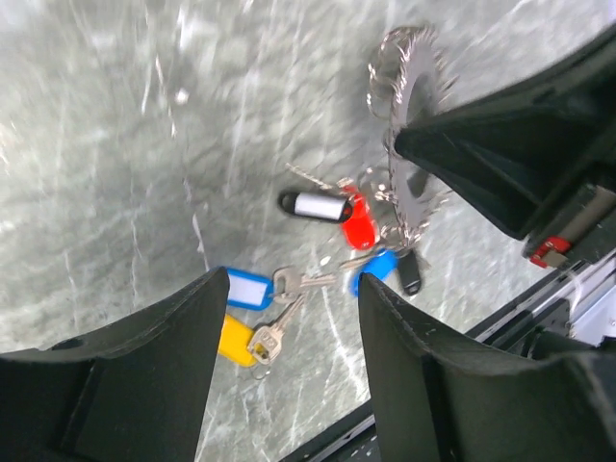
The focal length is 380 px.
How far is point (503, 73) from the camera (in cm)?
37.3
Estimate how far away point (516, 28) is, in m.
0.375
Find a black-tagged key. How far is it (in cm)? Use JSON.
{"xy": [409, 273], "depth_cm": 32.1}
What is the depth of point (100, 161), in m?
0.186
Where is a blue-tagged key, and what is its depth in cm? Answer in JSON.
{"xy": [251, 291], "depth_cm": 23.9}
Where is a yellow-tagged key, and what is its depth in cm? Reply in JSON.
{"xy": [236, 336], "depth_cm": 23.6}
